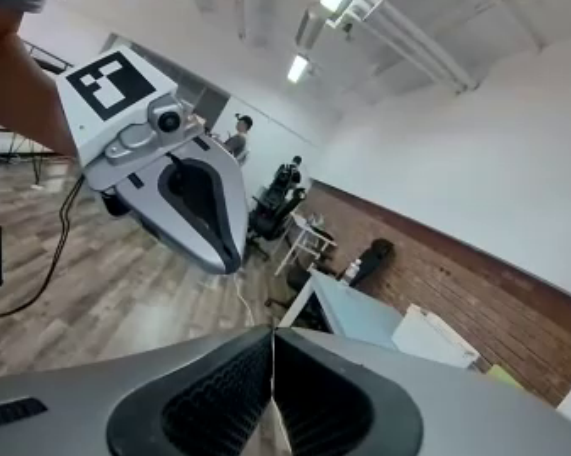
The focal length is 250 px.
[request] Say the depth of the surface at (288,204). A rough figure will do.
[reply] 3.3 m
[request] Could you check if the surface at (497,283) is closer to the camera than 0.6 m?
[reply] Nope
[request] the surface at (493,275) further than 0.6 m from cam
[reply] Yep
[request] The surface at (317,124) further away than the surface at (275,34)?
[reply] Yep
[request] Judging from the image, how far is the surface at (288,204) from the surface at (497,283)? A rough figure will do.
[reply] 2.5 m
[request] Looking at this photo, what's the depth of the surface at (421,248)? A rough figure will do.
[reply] 1.9 m
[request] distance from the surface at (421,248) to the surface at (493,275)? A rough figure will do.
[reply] 0.7 m
